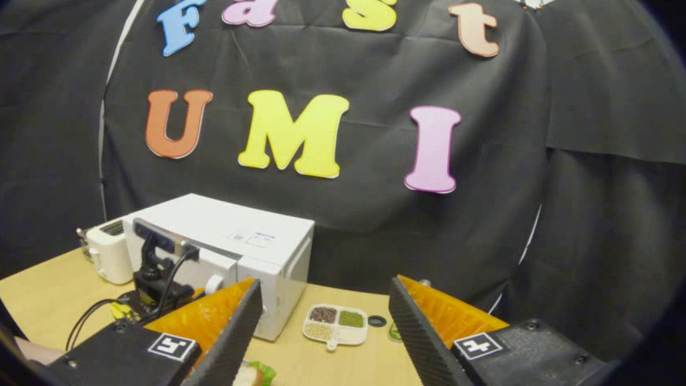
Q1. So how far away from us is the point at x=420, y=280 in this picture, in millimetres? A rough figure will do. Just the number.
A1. 860

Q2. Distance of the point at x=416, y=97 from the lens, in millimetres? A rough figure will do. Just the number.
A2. 756

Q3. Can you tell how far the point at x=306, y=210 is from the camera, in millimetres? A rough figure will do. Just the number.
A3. 858

